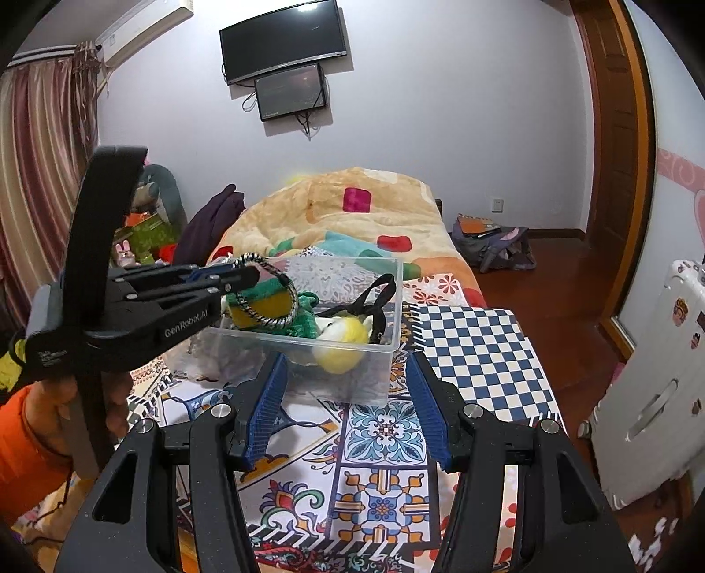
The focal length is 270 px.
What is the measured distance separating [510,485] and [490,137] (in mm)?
1777

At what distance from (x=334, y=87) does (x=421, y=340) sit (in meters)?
1.54

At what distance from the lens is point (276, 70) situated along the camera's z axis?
1.13 meters

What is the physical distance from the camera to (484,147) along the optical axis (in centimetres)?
134.8

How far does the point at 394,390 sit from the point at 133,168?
0.25m

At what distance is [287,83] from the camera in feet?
3.81

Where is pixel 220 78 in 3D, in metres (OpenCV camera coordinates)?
(-0.769, -1.328, 1.169)

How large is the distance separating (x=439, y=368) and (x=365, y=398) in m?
0.09

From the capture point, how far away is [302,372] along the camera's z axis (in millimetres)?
211

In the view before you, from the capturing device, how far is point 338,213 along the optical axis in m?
0.78

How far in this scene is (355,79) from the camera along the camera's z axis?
46.93 inches

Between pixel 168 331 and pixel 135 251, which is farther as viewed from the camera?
pixel 135 251

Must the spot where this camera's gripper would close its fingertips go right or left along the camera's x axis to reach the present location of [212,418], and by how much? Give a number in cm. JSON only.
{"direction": "left", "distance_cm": 4.1}

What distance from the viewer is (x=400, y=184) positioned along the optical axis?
33.09 inches

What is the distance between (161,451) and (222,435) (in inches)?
0.81

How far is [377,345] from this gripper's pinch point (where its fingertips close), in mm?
58

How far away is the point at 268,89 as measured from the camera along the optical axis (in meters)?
1.18

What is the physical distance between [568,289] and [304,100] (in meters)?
1.78

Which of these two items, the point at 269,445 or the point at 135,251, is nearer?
the point at 269,445

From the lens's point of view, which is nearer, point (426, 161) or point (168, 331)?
point (168, 331)

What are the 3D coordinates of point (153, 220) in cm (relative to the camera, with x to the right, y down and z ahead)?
(-126.4, -47.8, 142.8)

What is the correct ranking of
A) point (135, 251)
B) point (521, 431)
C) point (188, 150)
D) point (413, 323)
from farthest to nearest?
point (188, 150) → point (135, 251) → point (413, 323) → point (521, 431)

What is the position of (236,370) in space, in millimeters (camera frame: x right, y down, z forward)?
(-101, 73, 234)

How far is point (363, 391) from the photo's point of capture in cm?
20.9

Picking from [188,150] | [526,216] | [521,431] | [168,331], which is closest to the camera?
[521,431]

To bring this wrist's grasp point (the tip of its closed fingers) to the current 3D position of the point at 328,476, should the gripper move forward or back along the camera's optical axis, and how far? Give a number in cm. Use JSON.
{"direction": "forward", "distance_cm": 3.5}

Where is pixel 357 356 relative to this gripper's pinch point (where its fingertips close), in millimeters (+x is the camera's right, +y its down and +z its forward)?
(8, 8, 60)
